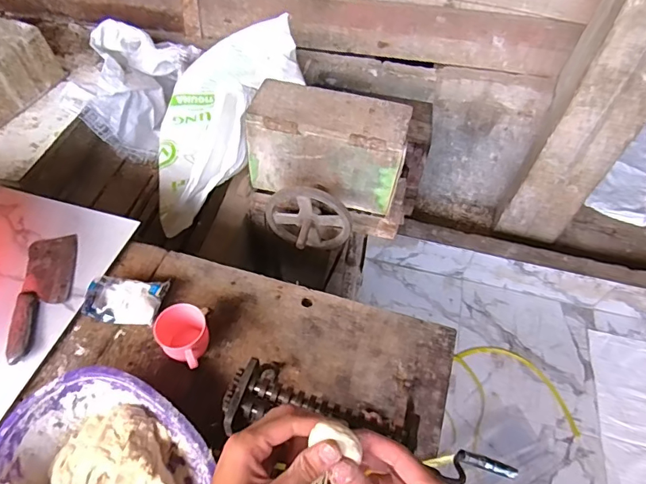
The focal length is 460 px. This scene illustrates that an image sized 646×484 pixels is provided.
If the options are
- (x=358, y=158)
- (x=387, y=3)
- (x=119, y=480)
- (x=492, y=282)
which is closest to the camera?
(x=119, y=480)

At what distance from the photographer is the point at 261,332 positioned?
0.75 m

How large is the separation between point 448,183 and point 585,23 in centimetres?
75.8

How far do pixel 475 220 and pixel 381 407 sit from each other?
5.311ft

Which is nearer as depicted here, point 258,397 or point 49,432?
point 258,397

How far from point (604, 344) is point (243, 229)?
4.621 ft

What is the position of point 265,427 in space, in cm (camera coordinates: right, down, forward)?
(-4.3, 14.0, 34.3)

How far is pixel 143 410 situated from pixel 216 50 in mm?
1220

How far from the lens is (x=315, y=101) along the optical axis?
1.02 meters

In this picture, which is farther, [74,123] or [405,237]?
[405,237]

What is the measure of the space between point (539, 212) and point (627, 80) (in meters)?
0.60

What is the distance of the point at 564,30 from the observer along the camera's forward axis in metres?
1.54

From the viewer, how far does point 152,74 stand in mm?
1580

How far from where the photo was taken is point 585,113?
58.46 inches

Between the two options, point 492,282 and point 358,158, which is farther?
point 492,282

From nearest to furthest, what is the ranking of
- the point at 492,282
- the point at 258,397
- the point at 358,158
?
the point at 258,397 < the point at 358,158 < the point at 492,282

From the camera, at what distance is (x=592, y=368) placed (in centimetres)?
163.9

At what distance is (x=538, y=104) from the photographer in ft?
5.60

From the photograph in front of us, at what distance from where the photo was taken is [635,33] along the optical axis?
4.173 ft

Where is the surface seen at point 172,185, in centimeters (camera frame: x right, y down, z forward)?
(-42.1, -15.9, 127.4)

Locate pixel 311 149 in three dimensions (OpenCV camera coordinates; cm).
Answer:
(-2.7, -20.8, 103.1)

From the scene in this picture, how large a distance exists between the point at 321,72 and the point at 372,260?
73.3 centimetres

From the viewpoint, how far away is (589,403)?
5.119 ft
